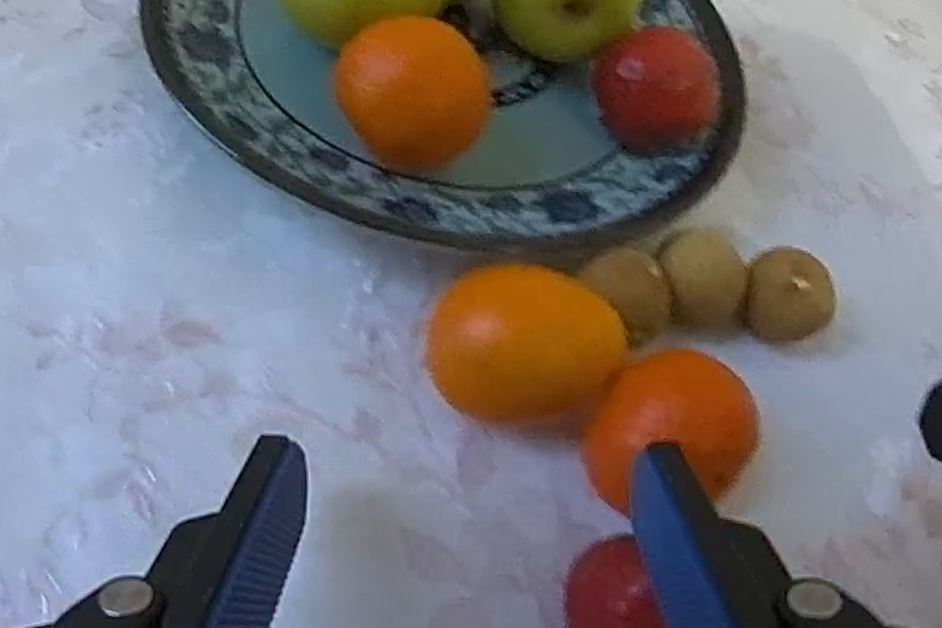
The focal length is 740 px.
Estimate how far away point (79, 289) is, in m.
0.14
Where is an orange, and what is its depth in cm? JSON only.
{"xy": [410, 82], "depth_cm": 15.2}
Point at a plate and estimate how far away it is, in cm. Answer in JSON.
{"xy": [543, 185], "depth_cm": 18.3}
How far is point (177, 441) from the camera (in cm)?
13.3
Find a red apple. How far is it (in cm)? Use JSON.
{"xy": [657, 82], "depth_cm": 17.7}
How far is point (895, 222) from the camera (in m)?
0.22
